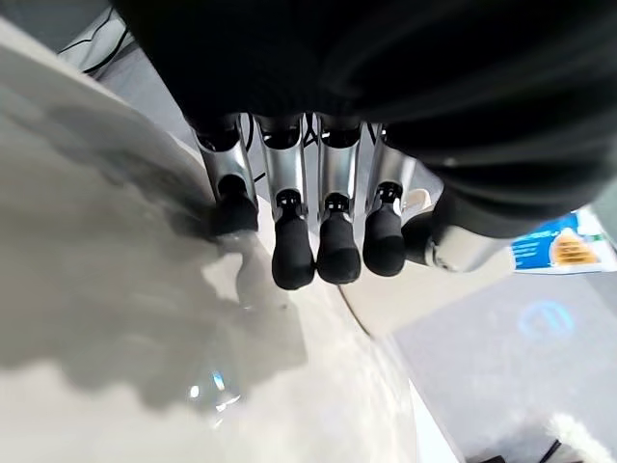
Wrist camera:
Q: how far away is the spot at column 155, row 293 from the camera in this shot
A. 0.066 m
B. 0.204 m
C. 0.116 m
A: A
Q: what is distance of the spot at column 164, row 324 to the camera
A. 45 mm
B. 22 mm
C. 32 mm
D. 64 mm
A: D
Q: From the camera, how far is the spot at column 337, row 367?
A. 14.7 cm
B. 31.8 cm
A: A
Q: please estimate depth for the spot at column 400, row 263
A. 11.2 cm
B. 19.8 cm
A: A
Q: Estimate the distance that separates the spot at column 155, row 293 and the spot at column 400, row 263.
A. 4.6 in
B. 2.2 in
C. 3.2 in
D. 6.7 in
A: C
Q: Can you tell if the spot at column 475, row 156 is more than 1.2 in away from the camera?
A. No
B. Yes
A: B
